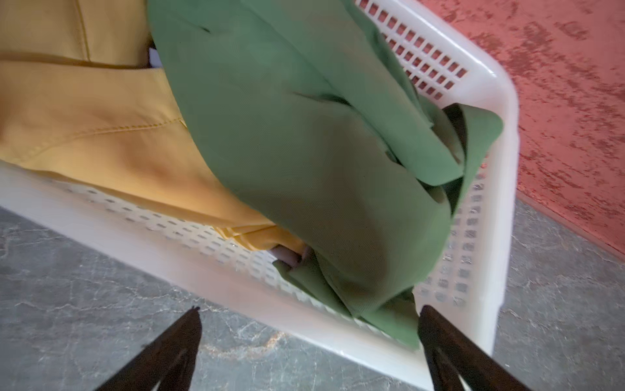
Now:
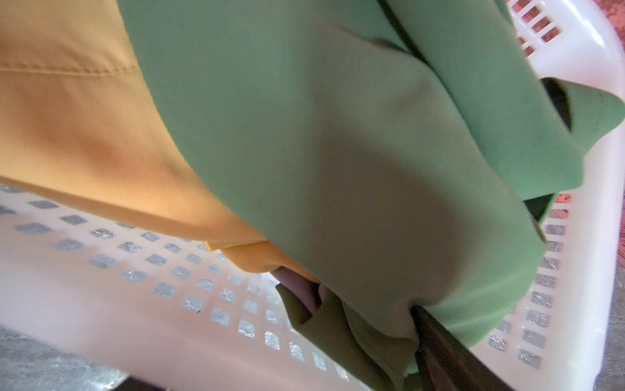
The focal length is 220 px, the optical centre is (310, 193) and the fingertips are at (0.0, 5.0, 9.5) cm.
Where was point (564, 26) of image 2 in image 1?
[468, 67]
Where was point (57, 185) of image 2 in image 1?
[141, 194]
